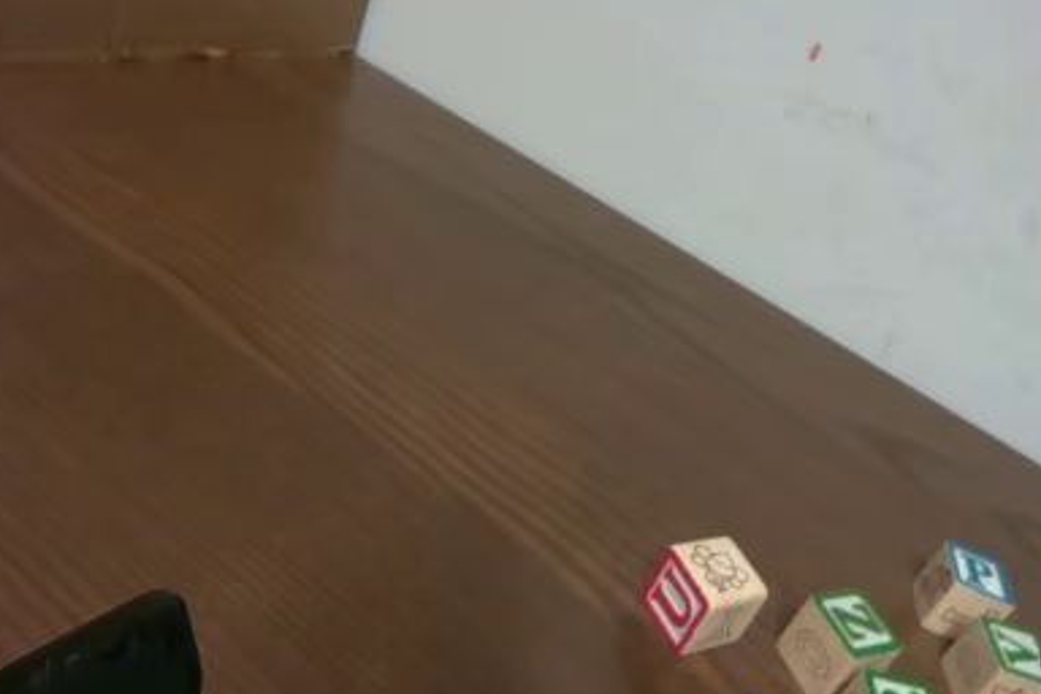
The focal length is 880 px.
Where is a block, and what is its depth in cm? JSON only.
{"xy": [703, 595], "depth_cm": 32.2}
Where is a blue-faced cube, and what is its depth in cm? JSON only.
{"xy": [963, 589], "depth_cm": 38.9}
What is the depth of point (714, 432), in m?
0.471
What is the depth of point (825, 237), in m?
0.617
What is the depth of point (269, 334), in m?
0.395
